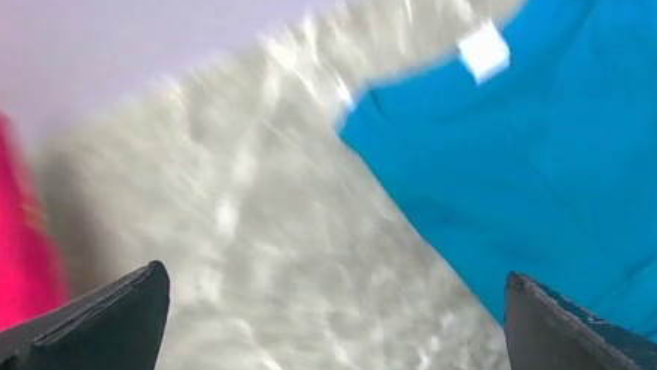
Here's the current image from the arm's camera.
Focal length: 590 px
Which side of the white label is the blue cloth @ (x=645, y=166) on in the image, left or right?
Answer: Right
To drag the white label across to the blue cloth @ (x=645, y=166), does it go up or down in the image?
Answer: Down
